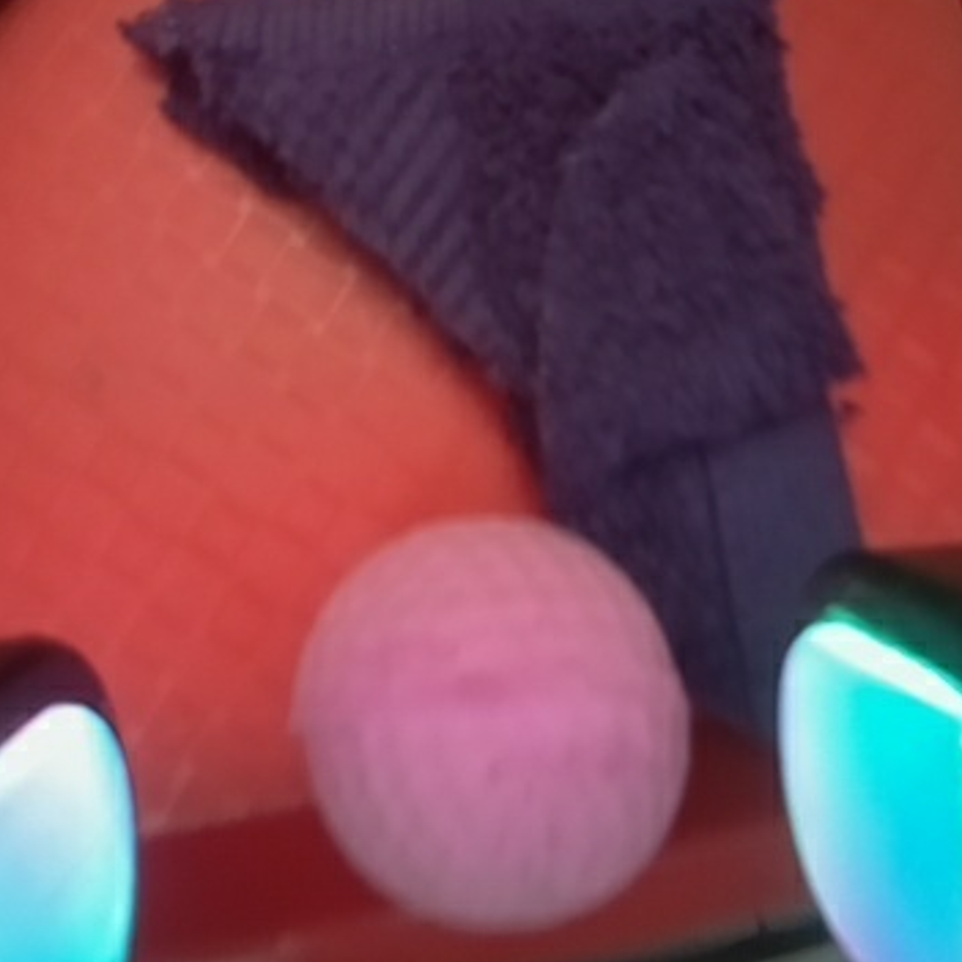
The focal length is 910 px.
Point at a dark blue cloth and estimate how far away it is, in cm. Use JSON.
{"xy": [593, 248], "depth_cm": 10.3}
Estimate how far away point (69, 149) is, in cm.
11.7
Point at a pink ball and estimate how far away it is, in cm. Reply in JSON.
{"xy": [497, 722], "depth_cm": 7.9}
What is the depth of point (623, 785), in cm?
8.2
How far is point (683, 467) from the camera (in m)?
0.10
